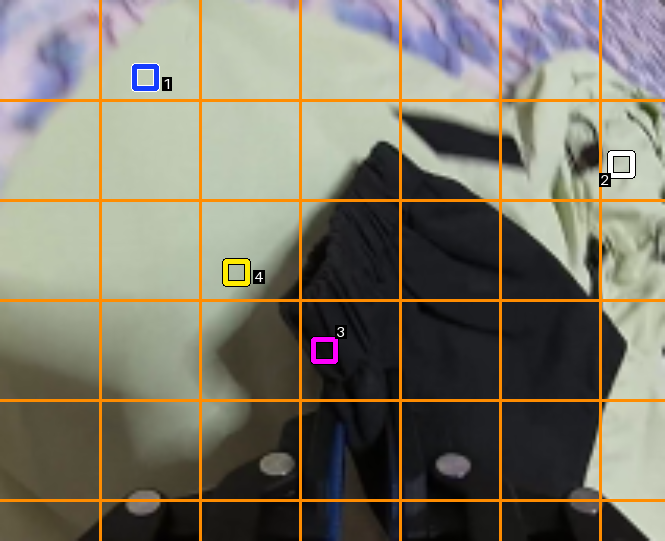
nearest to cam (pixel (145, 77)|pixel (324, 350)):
pixel (324, 350)
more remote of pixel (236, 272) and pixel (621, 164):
pixel (621, 164)
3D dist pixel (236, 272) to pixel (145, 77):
9.0 cm
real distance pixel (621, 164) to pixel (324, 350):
27.1 cm
